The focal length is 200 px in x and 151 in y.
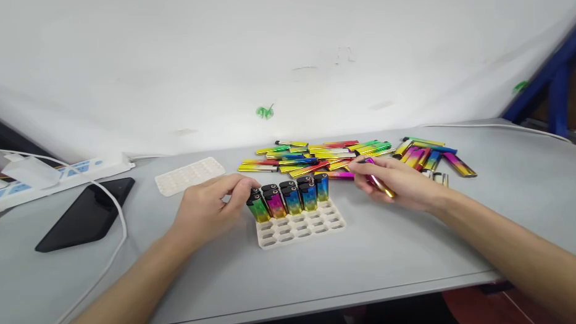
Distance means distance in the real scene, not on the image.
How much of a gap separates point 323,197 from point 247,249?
0.139m

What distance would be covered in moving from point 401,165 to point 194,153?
0.453m

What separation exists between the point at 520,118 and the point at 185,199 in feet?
2.660

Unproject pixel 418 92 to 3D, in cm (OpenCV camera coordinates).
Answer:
(30.0, -21.2, 43.2)

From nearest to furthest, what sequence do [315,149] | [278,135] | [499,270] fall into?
[499,270], [315,149], [278,135]

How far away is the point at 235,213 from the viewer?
0.222m

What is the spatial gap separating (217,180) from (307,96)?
301mm

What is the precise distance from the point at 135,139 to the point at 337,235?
0.512m

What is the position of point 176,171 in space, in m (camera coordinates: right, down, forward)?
(-0.228, 0.025, 0.421)

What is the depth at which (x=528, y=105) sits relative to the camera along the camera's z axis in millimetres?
452

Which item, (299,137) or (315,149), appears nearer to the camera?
(315,149)

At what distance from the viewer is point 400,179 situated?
22.4 cm

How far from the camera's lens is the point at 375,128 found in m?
0.497

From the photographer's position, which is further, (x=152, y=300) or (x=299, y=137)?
(x=299, y=137)

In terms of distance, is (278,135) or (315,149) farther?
(278,135)

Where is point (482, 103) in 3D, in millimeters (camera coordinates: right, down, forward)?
(492, -196, 465)

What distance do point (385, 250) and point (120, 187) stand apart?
47.6 centimetres

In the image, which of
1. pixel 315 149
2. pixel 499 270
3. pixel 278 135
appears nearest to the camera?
pixel 499 270

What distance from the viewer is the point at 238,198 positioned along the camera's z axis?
0.224 m

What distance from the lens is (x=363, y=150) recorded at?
398 millimetres

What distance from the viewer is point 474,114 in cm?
49.0

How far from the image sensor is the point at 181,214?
0.220 m

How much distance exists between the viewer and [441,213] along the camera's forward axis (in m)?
0.220
